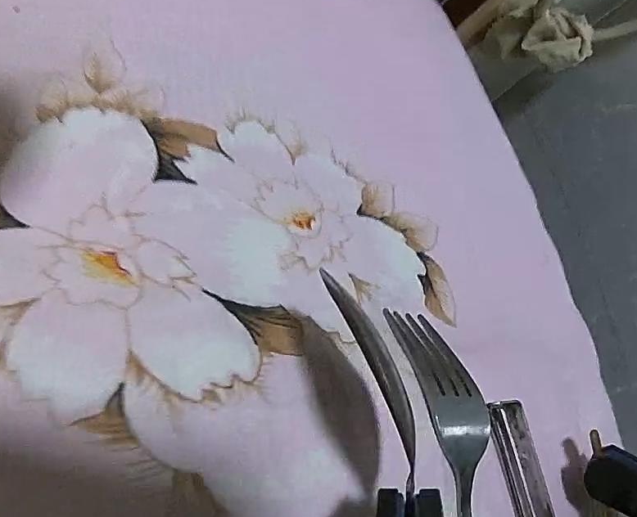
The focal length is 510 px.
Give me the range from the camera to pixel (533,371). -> Roughly 20.6 centimeters
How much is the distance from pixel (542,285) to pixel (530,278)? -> Roughly 1.0 centimeters
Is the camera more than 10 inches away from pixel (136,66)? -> No
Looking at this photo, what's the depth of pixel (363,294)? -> Roughly 17.9 centimeters
